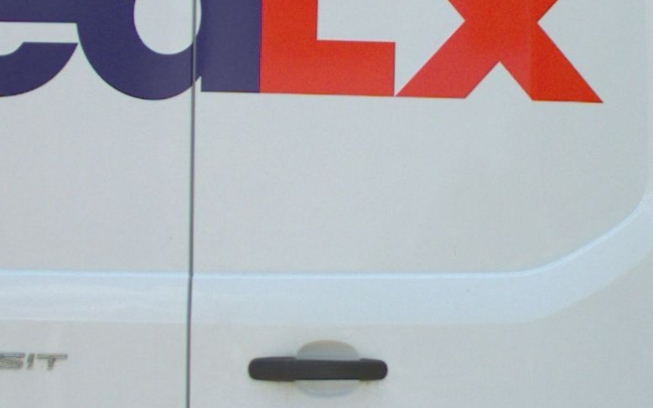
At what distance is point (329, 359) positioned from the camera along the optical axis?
192 inches

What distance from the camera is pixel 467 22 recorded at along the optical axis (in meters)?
5.00

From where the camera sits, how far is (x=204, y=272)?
4.93 metres

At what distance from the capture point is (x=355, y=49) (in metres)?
4.94

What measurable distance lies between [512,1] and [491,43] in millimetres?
82

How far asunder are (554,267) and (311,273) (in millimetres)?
422

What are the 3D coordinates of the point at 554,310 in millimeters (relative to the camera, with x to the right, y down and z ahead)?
(393, 182, 4943)

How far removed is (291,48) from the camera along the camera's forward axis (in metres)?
4.95

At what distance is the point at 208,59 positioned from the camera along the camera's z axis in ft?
16.3

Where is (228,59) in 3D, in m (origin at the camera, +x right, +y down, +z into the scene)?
(-0.17, -0.25, 4.95)

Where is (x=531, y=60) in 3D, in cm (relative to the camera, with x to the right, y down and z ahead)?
(35, -24, 494)

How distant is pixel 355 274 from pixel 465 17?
0.48 metres

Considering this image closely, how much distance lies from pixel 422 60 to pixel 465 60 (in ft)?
0.24

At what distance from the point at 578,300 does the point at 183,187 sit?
70 cm

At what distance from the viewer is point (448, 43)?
496 centimetres

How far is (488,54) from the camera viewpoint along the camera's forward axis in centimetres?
500

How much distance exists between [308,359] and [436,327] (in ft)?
0.74

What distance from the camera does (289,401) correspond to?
4.92 meters
